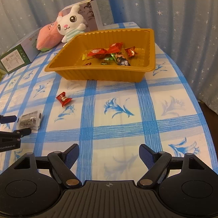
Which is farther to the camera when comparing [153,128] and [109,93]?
[109,93]

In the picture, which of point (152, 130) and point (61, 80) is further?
point (61, 80)

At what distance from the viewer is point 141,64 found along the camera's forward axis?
12.67 inches

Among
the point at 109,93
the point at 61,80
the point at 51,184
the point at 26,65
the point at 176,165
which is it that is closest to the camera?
the point at 51,184

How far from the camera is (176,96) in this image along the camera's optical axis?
0.243m

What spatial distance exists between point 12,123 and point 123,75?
354 millimetres

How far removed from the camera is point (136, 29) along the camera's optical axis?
1.072 feet

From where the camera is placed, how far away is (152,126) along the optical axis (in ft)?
0.713

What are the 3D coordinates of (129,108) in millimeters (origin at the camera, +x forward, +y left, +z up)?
(252, -41, 2)

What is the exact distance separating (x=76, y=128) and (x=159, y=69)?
25.0cm

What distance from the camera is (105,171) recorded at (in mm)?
188

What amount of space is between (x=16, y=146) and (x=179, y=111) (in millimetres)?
327

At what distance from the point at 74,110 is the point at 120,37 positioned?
276 mm

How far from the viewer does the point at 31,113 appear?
29.4cm

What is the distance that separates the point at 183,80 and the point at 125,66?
0.508ft

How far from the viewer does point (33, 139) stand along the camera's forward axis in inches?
10.01

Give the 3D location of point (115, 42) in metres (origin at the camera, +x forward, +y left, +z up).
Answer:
(0.378, -0.022, 0.222)

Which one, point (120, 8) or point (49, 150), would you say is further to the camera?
point (120, 8)

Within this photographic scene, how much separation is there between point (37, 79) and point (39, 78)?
0.011m

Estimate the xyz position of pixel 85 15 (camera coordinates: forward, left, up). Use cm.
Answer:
(42.3, 9.9, 40.1)

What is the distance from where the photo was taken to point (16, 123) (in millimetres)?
299

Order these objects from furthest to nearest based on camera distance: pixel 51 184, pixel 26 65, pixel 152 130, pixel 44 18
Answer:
pixel 44 18
pixel 26 65
pixel 152 130
pixel 51 184

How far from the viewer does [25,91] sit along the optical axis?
1.251 feet
